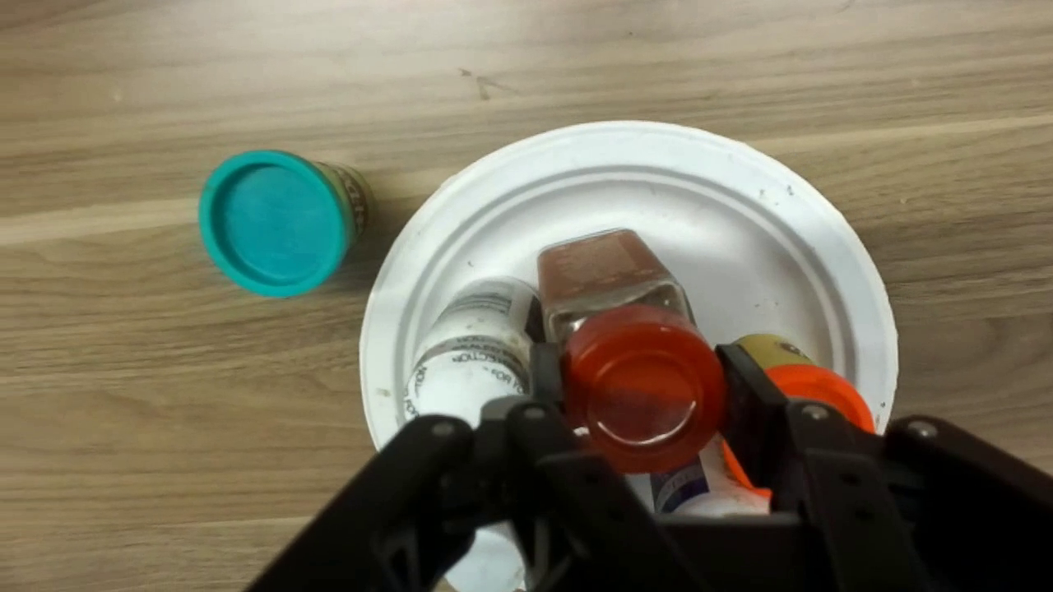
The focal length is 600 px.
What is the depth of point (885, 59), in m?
0.23
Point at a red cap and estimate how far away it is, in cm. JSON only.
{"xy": [645, 397], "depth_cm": 15.2}
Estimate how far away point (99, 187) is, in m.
0.27
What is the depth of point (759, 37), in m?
0.23
